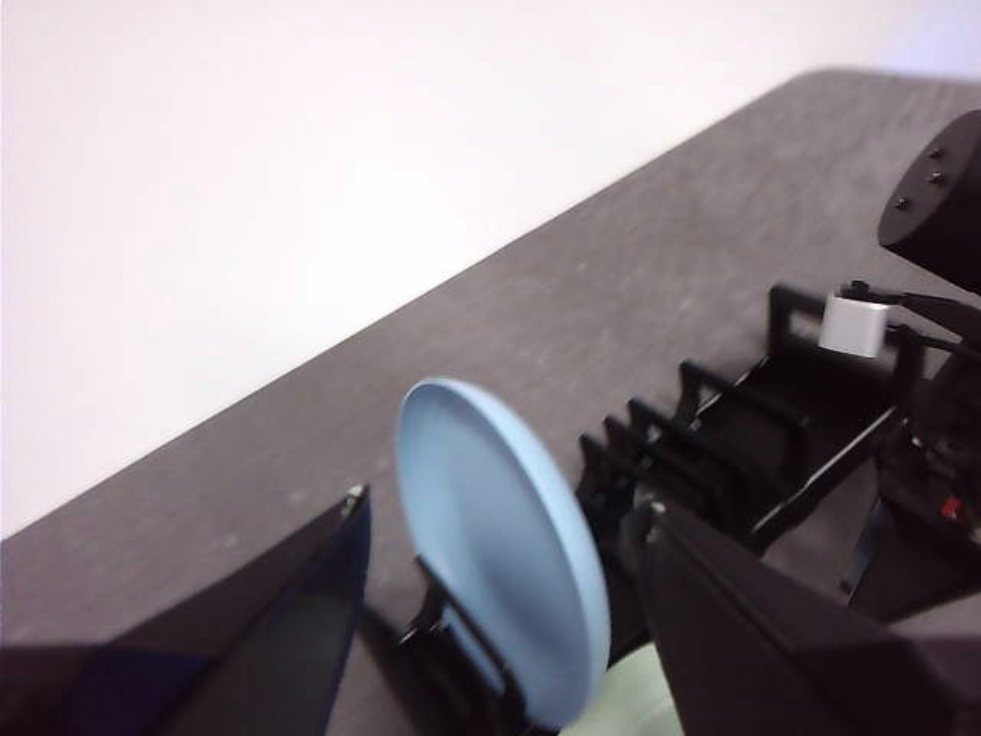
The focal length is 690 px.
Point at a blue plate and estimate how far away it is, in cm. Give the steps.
Location: (498, 528)
Edge pixels: (410, 393), (600, 677)
Apparent size = sqrt((600 - 410)**2 + (677 - 393)**2) = 342 px
Actual size ~ 18.8 cm
Depth = focal length * actual size / apparent size = 690 * 18.8 / 342 = 37.9 cm
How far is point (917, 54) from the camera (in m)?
1.222
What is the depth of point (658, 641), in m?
0.121
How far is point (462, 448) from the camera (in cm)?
43.0
